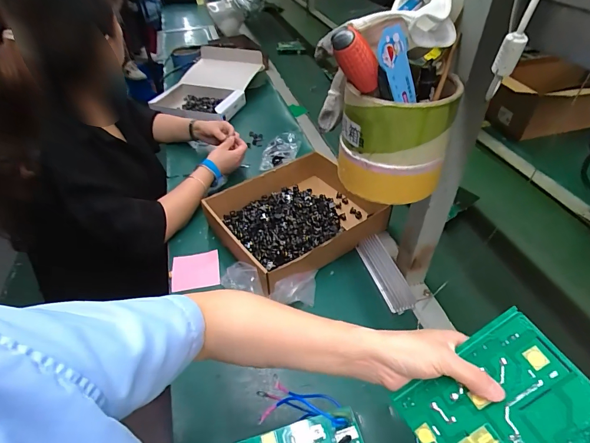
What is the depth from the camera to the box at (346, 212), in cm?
71.7
